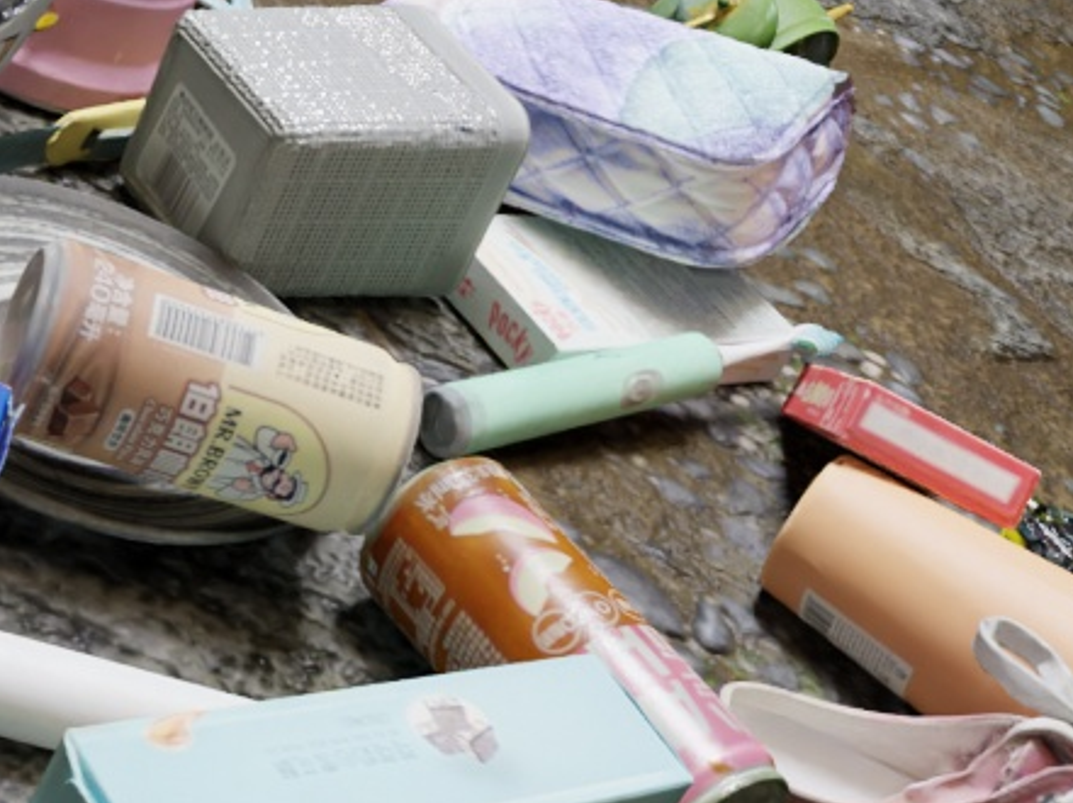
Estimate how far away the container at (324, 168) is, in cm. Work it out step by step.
Edge pixels: (124, 150), (527, 150)
Real size ≈ 15.0 cm
Size in pixels = 527 - 124 = 403 px
Focal length ≈ 2230 px
Distance = focal length * real size / size in pixels = 2230 * 15.0 / 403 = 83.0 cm
